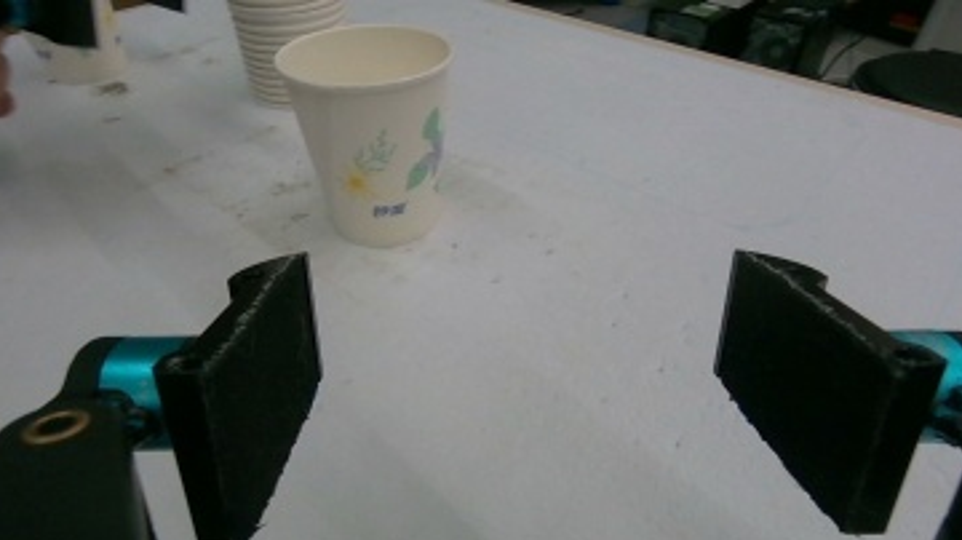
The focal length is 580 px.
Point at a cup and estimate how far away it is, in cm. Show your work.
Position in the image: (380, 185)
Opposite edges: (303, 135), (442, 135)
Apparent span = 442 - 303 = 139 px
True span ≈ 5.8 cm
Depth = focal length · true span / apparent span = 580 · 5.8 / 139 = 24.2 cm
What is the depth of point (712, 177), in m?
0.319
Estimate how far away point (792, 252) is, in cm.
27.0
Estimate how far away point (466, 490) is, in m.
0.183
